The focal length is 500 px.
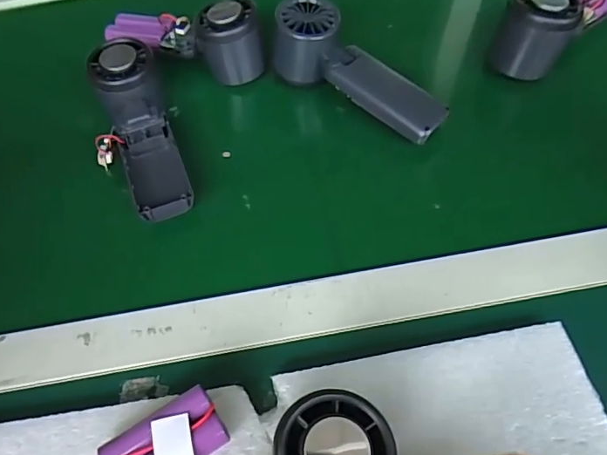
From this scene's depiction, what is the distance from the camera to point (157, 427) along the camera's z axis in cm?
25.6

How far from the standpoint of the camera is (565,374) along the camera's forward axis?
291 millimetres

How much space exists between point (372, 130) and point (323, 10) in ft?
0.411

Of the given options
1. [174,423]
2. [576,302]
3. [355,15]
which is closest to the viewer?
[174,423]

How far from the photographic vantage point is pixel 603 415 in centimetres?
27.8

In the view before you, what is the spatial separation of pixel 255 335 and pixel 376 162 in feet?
0.876

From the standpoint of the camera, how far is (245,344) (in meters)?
0.318

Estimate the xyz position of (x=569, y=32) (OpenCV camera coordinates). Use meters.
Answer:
(0.211, -0.155, 0.430)

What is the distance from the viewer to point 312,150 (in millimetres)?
530

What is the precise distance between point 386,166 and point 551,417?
0.995ft

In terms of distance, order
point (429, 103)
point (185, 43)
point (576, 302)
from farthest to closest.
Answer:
point (185, 43)
point (429, 103)
point (576, 302)

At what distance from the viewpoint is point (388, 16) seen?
0.717 metres

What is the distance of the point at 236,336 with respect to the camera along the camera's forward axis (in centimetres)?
31.9

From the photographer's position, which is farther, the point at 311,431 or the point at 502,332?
the point at 502,332

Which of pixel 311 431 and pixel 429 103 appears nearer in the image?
pixel 311 431

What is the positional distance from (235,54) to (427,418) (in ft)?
1.104

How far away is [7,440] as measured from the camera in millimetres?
266

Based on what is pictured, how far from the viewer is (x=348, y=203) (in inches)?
22.33

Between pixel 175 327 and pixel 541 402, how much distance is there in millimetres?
224

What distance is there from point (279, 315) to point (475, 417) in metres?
0.131

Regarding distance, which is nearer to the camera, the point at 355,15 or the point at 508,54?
the point at 508,54

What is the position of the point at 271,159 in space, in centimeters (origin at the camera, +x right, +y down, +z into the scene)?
(-3.6, -7.2, 53.9)

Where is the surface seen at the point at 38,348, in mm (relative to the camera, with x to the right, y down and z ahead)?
(-177, 80, 313)
